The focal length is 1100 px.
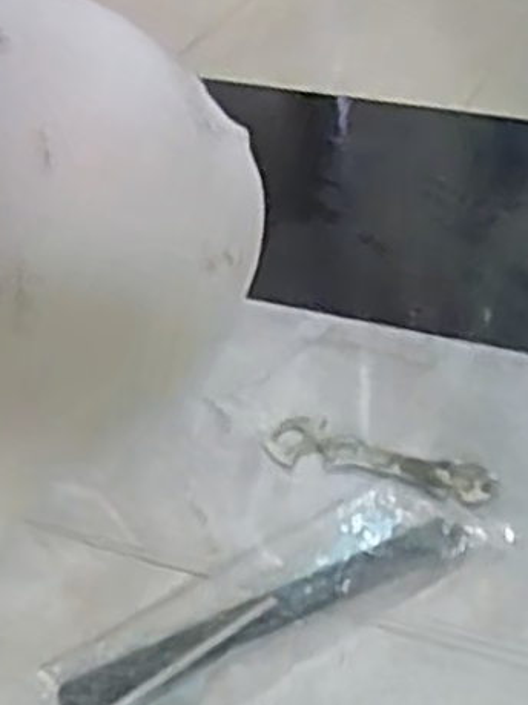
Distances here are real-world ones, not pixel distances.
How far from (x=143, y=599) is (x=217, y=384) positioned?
0.511 feet

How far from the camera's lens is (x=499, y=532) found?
55.1cm

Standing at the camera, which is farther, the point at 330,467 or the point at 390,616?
the point at 330,467

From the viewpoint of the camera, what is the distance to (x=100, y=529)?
0.593 meters

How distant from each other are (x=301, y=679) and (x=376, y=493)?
0.385 feet

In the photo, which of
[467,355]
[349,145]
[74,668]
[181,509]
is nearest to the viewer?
[74,668]

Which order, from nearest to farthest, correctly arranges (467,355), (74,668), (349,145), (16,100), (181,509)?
(16,100) → (74,668) → (181,509) → (467,355) → (349,145)

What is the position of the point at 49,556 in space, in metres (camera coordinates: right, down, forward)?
(-0.107, 0.102, 0.577)

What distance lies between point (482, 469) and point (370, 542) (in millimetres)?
75

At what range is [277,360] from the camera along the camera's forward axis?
0.689 metres

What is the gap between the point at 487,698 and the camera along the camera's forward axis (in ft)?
1.595

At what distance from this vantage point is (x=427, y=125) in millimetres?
956

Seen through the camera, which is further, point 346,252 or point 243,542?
point 346,252

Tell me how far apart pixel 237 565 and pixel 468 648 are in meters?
0.121

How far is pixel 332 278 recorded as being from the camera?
0.972 meters

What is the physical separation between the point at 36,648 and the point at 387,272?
551mm

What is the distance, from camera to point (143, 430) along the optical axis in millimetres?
646

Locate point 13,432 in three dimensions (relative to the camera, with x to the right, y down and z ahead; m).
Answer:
(-0.060, 0.019, 0.277)

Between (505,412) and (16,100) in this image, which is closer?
(16,100)

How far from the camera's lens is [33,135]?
25.4cm

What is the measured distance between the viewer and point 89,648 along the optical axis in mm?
524

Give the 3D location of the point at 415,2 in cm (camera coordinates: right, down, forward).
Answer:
(16.6, -38.7, 118.6)

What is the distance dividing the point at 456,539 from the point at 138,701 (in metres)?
0.170
